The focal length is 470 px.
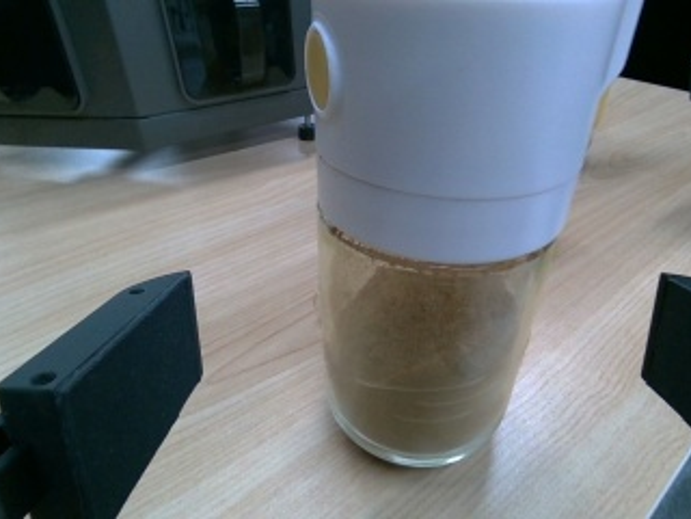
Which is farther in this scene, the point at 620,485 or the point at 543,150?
the point at 620,485

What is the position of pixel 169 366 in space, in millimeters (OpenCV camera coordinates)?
(-31, 19, 85)

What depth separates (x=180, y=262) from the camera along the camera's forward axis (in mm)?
240

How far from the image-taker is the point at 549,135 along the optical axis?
88mm

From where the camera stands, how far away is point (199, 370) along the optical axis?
0.098m

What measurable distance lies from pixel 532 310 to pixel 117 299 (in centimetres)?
9.9

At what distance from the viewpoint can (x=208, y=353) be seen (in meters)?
0.191

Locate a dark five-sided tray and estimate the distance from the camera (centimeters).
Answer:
(83, 65), 29.7 centimeters

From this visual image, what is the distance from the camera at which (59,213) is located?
0.285 m

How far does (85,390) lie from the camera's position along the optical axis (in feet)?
0.207

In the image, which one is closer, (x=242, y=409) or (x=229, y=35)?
(x=242, y=409)

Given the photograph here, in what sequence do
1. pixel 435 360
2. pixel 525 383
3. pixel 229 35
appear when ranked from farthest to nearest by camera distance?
pixel 229 35
pixel 525 383
pixel 435 360

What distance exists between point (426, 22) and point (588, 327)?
6.80 inches

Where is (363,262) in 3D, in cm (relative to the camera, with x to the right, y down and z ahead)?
(0.4, 0.1, 10.8)

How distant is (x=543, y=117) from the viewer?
0.086 metres

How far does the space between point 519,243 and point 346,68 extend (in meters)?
0.052

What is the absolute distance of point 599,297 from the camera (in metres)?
0.219
